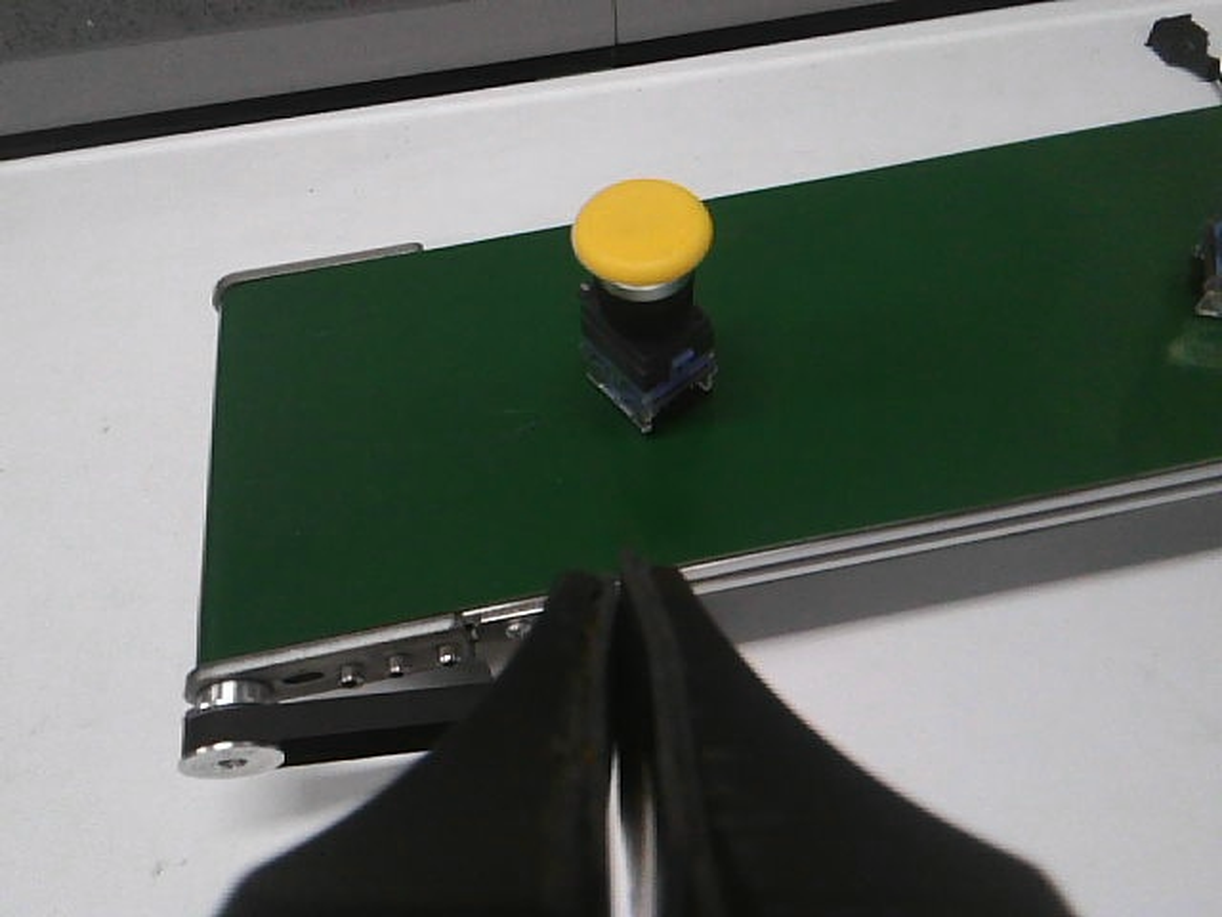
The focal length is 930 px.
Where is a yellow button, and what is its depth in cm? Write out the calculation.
Pixel: (642, 234)
Edge pixels: (571, 233), (711, 233)
Apparent size = 711 - 571 = 140 px
True size: about 3.7 cm
Depth = focal length * true size / apparent size = 930 * 3.7 / 140 = 24.6 cm
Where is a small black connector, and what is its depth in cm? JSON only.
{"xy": [1177, 39], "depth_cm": 48.3}
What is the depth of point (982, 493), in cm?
28.7
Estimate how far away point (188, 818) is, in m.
0.31
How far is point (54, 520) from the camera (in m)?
0.38
